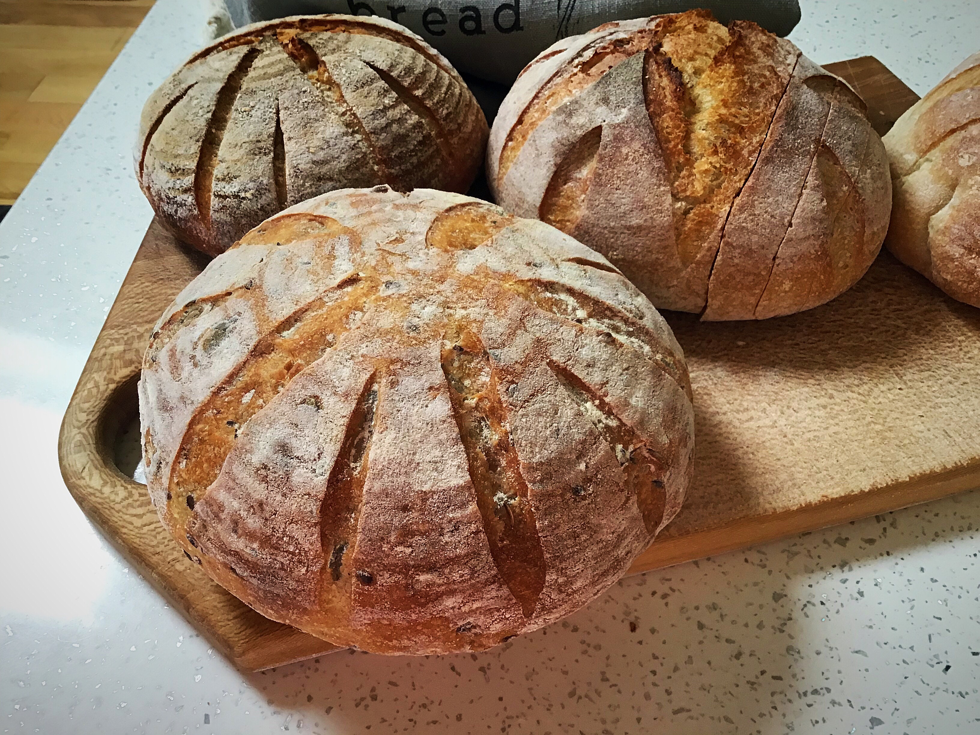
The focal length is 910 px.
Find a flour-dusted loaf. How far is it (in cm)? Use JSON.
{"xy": [414, 421], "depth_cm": 34.7}
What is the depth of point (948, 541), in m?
0.443
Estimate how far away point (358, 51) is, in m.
0.485
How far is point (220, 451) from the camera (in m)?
0.364
